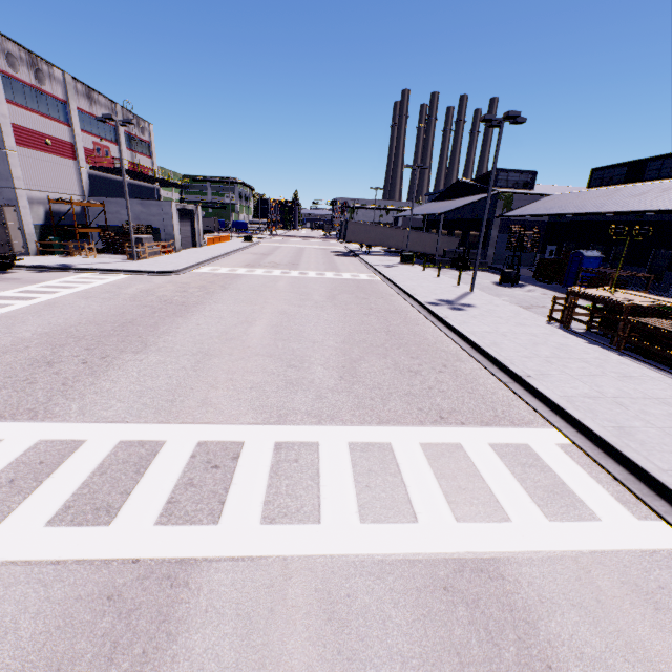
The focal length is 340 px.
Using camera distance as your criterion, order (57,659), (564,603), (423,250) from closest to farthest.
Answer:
(57,659) → (564,603) → (423,250)

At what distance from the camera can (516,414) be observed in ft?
25.7

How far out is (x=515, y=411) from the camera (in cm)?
798

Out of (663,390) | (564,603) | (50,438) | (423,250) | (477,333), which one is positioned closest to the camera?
(564,603)

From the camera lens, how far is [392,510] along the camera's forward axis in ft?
16.3

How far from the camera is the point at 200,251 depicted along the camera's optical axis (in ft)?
121

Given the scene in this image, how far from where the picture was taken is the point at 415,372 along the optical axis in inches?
386

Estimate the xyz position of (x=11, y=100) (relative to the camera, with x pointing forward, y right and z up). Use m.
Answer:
(24.33, -23.53, 17.07)

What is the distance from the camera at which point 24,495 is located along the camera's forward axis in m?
4.89

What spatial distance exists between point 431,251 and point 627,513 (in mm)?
43568

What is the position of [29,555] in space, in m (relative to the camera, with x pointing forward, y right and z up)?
(4.04, -3.68, -2.64)

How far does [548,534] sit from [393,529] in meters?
2.20

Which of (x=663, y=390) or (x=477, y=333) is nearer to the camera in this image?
(x=663, y=390)

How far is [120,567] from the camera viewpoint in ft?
13.0

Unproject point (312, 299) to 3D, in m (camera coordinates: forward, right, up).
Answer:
(18.23, -1.28, 1.97)

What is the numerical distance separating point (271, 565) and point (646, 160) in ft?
137

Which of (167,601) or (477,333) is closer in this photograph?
(167,601)

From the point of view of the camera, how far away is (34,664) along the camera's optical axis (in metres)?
3.09

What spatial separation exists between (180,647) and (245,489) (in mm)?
2049

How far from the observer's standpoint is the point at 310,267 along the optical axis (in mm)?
31375

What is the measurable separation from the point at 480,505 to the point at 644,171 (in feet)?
127

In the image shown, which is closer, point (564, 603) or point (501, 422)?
point (564, 603)

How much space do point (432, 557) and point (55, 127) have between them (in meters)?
40.4
